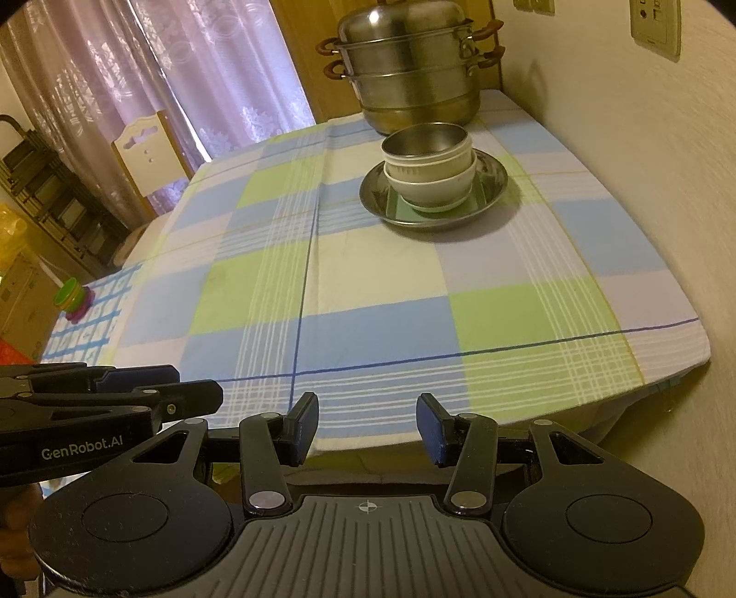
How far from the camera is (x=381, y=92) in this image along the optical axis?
1.806 feet

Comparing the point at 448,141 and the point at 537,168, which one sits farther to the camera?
the point at 537,168

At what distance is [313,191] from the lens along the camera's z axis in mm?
587

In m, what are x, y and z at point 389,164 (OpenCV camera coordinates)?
(0.030, -0.195, 0.407)

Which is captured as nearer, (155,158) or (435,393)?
(435,393)

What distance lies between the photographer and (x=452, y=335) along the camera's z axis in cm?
34.2

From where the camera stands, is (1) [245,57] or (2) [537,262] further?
(1) [245,57]

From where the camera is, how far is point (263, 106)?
1491mm

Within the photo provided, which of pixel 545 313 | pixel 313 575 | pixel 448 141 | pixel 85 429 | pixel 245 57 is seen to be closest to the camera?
pixel 313 575

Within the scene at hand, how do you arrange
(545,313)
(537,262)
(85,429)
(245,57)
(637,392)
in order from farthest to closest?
(245,57) > (537,262) > (545,313) > (637,392) > (85,429)

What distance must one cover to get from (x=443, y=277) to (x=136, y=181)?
1.78 m

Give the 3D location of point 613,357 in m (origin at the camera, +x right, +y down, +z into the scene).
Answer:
(0.242, 0.039, 0.272)

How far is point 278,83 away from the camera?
1401 millimetres

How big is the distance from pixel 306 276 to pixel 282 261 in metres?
0.06

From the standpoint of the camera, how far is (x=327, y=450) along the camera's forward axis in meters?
0.30

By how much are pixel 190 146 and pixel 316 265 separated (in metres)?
1.65

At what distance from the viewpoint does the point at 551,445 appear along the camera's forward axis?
7.2 centimetres

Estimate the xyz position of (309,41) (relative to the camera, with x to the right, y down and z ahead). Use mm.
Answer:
(-135, -664, 620)

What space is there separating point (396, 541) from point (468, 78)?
2.317 ft

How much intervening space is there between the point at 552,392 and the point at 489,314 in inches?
4.19

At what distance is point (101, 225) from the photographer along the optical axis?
74.50 inches

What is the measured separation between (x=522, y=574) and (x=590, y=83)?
60.1cm

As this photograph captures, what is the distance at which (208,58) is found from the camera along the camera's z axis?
1.21 m
